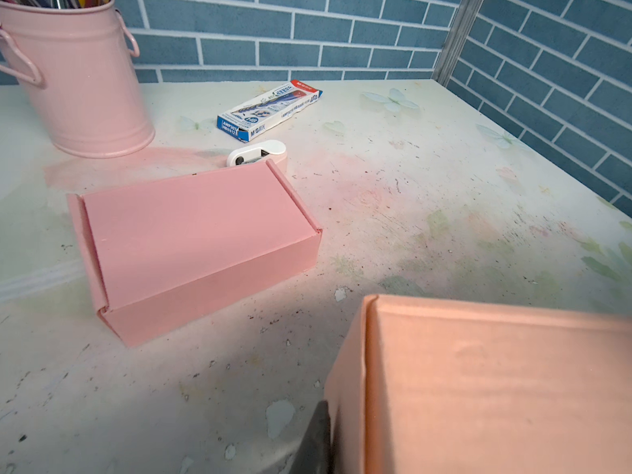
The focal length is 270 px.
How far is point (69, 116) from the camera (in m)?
0.253
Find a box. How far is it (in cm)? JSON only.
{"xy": [193, 241], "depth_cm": 19.7}
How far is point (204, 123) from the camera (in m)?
0.364
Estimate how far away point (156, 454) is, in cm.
15.6
